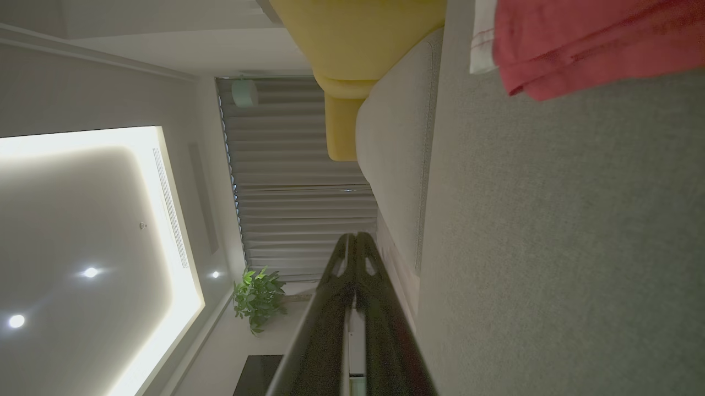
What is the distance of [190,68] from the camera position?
267.9 centimetres

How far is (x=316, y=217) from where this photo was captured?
3.999 meters

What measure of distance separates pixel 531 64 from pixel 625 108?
4.5 cm

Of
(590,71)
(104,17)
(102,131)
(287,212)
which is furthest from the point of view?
(287,212)

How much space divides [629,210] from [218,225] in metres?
4.331

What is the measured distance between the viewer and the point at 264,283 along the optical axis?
3.599 metres

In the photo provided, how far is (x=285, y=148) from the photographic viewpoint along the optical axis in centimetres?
367.1

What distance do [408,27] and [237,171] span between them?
363.4 centimetres

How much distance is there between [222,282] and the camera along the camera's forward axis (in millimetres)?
3988

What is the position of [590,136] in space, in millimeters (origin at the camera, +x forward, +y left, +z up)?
(130, -117, 41)

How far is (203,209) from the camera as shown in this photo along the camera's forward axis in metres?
3.561

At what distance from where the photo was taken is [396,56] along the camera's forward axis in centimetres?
83.1

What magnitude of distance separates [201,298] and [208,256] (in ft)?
1.865

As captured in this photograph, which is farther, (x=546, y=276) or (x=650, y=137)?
(x=546, y=276)

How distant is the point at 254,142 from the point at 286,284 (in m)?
2.141

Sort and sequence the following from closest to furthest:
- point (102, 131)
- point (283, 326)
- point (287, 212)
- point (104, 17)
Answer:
point (104, 17) → point (102, 131) → point (283, 326) → point (287, 212)

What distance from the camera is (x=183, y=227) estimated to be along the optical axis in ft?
9.940

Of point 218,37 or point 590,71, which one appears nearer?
point 590,71

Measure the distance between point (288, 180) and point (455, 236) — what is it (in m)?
3.715

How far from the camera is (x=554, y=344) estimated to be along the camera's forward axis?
0.154m

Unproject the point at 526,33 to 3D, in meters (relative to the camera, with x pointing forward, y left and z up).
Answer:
(0.109, -0.071, 0.077)

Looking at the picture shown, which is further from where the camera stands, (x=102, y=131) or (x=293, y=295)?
(x=293, y=295)

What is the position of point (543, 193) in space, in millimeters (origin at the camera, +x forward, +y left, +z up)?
(160, -114, 16)
